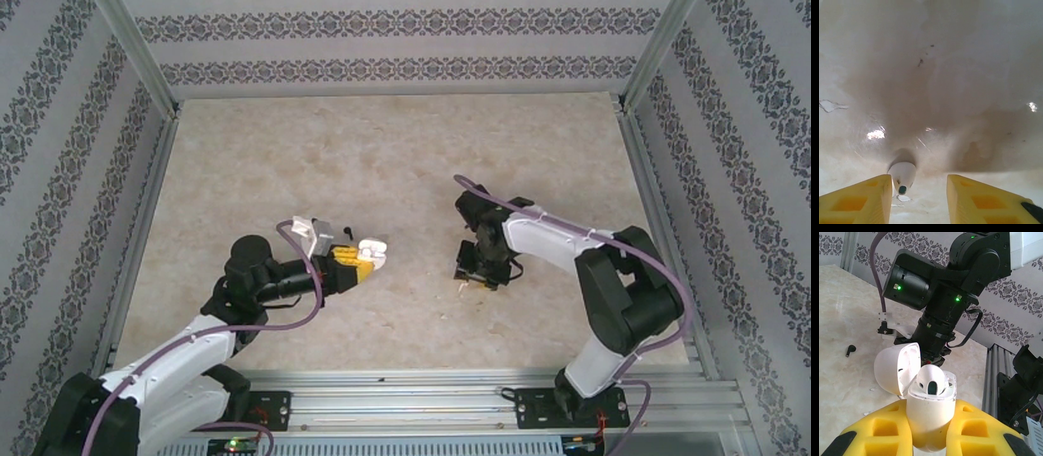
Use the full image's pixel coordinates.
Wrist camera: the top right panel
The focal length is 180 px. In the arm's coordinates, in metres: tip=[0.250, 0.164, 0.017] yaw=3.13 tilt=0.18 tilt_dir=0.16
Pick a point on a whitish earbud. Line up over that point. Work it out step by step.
Whitish earbud: at (903, 173)
Going straight down, the gripper lands at: (922, 169)
Error right in the picture ≈ -0.009 m
Error up in the picture ≈ 0.003 m
Picture right, in the arm's axes = (cos(yaw), sin(yaw)) = (cos(3.13), sin(3.13)) = (-1.000, 0.012)
Picture up, in the arm's axes = (-sin(yaw), cos(yaw)) = (-0.012, -1.000)
Move = error right × picture right + error up × picture up = -0.009 × (-1.000, 0.012) + 0.003 × (-0.012, -1.000) = (0.009, -0.003) m
Target = tip + move = (0.250, 0.164) + (0.009, -0.003) = (0.259, 0.161) m
Length of the move = √(0.009² + (-0.003)²) = 0.009 m
Lined up before moving (within 0.02 m)? 0.009 < 0.02, so yes
